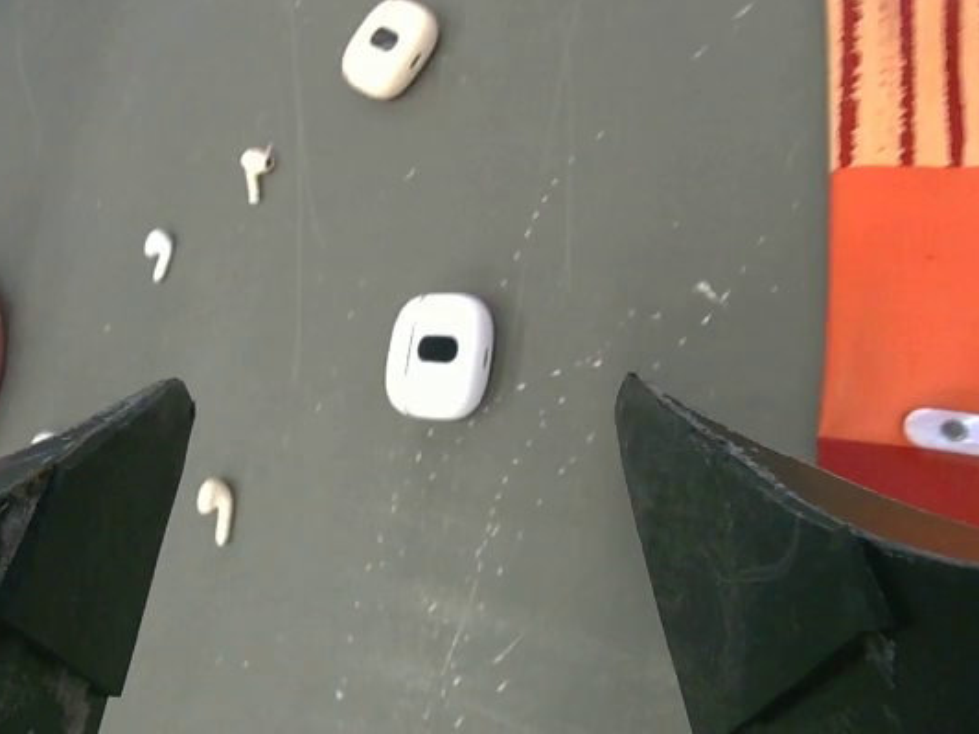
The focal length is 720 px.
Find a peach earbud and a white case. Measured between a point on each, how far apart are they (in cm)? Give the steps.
Peach earbud: at (216, 508), depth: about 36.7 cm
White case: at (440, 355), depth: about 29.5 cm
Difference across the image: about 14.0 cm
Depth difference = 36.7 - 29.5 = 7.2 cm
Total distance = sqrt(difference across the image^2 + depth difference^2) = sqrt(14.0^2 + 7.2^2) = 15.7 cm
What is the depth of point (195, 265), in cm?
43.7
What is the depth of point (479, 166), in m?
0.344
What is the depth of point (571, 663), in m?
0.253
